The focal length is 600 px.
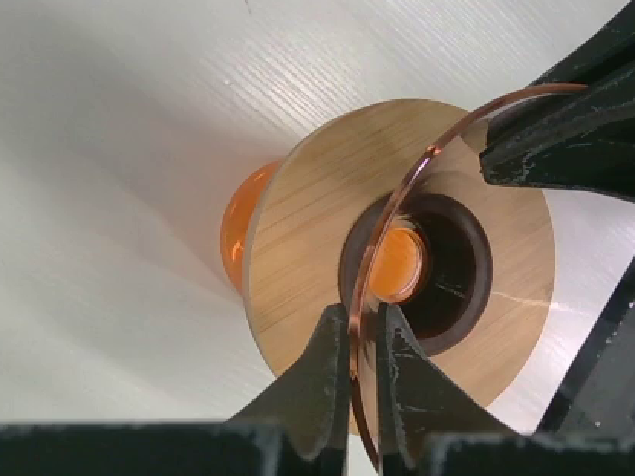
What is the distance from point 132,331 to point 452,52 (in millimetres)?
240

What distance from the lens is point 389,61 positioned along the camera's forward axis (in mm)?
344

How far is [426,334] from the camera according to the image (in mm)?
205

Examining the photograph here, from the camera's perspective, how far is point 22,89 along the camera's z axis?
0.287 metres

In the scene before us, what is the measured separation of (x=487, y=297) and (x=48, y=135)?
0.705 ft

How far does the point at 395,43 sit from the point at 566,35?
0.419 ft

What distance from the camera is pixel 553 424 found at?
402 mm

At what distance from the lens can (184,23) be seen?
307 millimetres

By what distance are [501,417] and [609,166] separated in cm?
28.3

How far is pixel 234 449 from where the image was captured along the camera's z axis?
0.113ft

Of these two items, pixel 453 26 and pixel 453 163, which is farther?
pixel 453 26

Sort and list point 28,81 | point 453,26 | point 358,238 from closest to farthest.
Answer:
1. point 358,238
2. point 28,81
3. point 453,26

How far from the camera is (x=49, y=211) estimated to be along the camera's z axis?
0.967ft

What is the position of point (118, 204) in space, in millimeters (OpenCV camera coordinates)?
(-97, -16, 304)

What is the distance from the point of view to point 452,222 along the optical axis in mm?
211

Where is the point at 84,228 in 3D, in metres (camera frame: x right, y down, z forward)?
(-0.112, -0.004, 0.300)

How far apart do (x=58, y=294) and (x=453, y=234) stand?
0.195m

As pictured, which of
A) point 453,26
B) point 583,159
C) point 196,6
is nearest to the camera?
point 583,159

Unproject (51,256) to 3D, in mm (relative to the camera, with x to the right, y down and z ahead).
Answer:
(-126, 9, 296)

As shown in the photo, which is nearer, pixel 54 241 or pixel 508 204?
pixel 508 204

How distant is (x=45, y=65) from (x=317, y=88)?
133mm

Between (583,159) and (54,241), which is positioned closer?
(583,159)

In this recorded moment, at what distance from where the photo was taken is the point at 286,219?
0.623 feet
